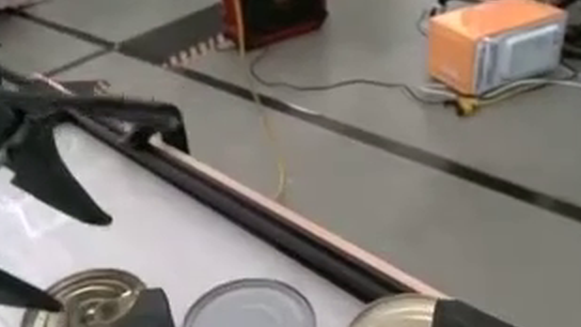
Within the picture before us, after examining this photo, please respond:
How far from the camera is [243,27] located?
299.2 centimetres

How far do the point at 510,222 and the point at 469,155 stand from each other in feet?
1.25

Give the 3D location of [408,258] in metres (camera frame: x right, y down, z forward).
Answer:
(0.328, 0.267, 1.721)

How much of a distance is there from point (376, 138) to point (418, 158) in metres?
0.20

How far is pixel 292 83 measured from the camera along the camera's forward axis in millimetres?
2726

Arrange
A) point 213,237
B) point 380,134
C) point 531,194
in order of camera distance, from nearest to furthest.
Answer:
point 213,237 < point 531,194 < point 380,134

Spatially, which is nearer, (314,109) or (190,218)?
(190,218)

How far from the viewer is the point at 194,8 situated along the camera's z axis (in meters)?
3.73

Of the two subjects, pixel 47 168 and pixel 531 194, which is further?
pixel 531 194

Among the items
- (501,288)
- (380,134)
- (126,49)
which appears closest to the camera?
(501,288)

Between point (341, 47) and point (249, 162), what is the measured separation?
1065 millimetres

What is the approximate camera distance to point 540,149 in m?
2.14

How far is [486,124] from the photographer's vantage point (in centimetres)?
230.5

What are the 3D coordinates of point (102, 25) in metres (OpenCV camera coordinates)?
(-1.112, -0.811, 3.622)

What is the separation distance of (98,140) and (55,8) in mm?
3720

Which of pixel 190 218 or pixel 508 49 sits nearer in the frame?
pixel 190 218

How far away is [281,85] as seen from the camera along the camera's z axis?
2.71m

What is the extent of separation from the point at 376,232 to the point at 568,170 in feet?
2.27

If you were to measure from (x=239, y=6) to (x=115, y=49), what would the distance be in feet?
2.56

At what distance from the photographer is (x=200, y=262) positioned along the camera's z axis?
1.625 feet

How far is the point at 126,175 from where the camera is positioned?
61.7 centimetres

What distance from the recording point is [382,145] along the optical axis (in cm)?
224.4

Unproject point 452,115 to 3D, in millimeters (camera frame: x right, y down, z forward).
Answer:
(608, -177, 2391)
